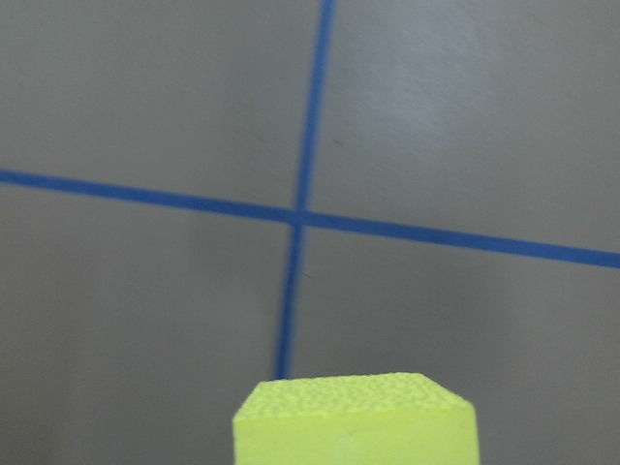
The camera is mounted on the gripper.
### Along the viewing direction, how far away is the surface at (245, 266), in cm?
Its depth is about 29.7 cm.

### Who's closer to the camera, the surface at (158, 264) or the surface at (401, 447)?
The surface at (401, 447), by the look of it.

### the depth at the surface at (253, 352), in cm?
Around 28.9 cm.

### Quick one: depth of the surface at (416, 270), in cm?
It's 29.1 cm away.

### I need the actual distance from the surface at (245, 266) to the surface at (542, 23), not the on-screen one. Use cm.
Close to 26.7 cm.

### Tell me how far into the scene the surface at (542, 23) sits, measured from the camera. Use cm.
It's 31.2 cm away.

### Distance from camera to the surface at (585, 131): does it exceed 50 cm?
no

